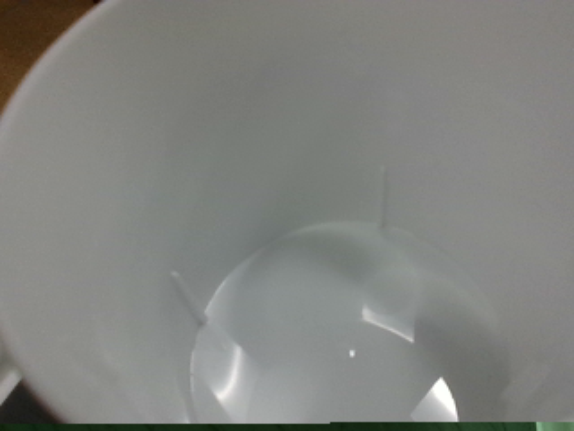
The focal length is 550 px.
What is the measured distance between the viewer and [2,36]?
523 millimetres

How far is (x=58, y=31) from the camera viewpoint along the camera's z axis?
51.7cm

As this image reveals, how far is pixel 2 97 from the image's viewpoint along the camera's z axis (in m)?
0.471

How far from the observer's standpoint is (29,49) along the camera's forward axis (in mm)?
507
